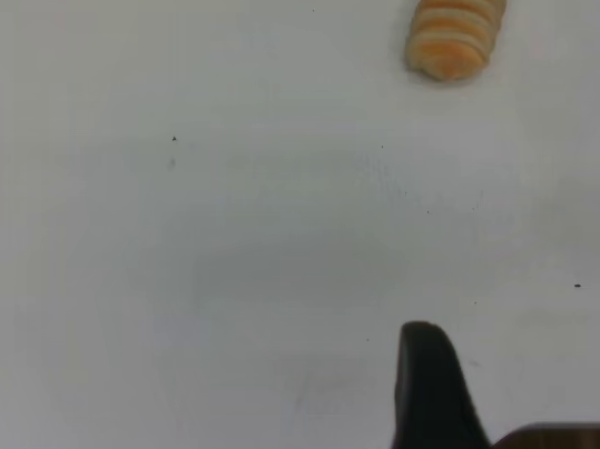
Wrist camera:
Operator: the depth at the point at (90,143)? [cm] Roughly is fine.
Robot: Its depth is about 50 cm.
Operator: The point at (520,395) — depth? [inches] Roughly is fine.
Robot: 17 in, roughly.
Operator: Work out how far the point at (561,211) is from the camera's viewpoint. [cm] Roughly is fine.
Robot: The point at (561,211) sits about 48 cm away.
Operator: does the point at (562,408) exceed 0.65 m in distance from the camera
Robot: No.
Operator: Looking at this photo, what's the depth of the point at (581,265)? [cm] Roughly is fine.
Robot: Maybe 46 cm.
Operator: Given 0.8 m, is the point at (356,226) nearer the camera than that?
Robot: Yes.
